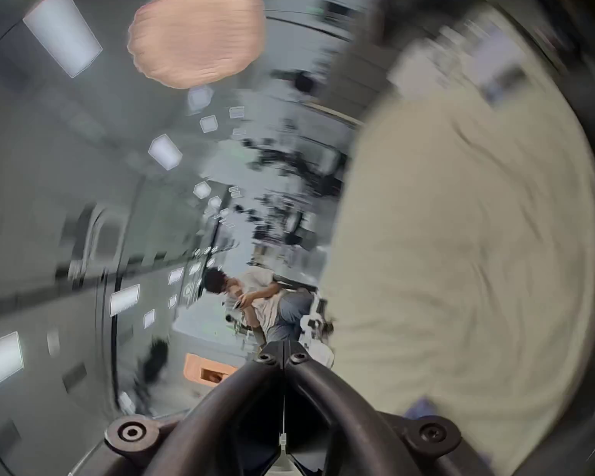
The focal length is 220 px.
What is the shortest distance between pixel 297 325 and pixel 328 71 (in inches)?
63.58

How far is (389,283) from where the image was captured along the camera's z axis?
0.586 m

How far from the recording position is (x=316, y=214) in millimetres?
3786

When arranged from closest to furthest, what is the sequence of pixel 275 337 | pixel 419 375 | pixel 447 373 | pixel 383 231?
pixel 447 373 → pixel 419 375 → pixel 383 231 → pixel 275 337

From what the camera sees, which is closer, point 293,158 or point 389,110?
point 389,110

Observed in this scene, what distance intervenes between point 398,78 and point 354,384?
1165 mm

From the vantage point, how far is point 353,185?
1.080 meters

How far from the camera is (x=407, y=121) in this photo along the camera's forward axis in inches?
26.40

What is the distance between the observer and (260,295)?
1623mm

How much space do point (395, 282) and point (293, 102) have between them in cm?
290.4

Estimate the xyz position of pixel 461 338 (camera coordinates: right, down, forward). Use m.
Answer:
(0.306, 0.179, 0.299)

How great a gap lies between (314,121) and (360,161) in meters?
2.500

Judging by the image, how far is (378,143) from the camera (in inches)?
34.89

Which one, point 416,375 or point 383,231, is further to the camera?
point 383,231

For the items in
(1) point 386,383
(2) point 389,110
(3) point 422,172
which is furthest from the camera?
(2) point 389,110

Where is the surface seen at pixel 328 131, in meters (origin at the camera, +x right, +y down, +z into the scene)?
(0.530, -1.767, 3.332)

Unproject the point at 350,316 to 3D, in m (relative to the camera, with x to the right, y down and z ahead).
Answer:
(0.198, 0.283, 0.749)

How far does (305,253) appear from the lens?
3954mm

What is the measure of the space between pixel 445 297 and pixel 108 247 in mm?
4005

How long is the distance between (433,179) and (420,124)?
9.47 inches

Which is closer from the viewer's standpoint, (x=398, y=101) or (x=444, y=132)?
(x=444, y=132)

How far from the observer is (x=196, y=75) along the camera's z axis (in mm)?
1195

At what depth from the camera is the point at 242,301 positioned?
5.007 feet
